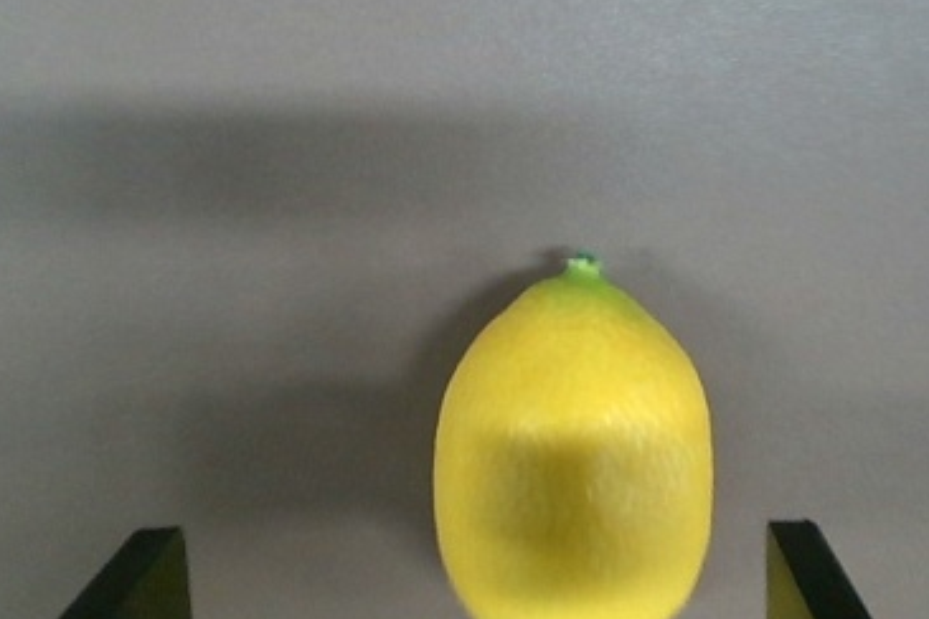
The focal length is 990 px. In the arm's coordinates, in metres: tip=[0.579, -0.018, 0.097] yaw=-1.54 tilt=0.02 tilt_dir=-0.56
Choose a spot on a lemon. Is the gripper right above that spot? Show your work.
Lemon: at (572, 470)
Where the gripper would land: (488, 451)
Offset right in the picture ≈ 0.018 m
Offset up in the picture ≈ -0.002 m
Picture right, in the arm's axes = (cos(yaw), sin(yaw)) = (cos(-1.54), sin(-1.54)) = (0.031, -1.000)
Picture up, in the arm's axes = (-sin(yaw), cos(yaw)) = (1.000, 0.031)
Move = offset right * picture right + offset up * picture up = 0.018 * (0.031, -1.000) + (-0.002) * (1.000, 0.031) = (-0.001, -0.018) m
Goal = tip + move = (0.579, -0.018) + (-0.001, -0.018) = (0.578, -0.036) m
Length of the move = sqrt((-0.001)^2 + (-0.018)^2) = 0.018 m
Lined up (within 0.02 m)? 0.018 < 0.02, so yes
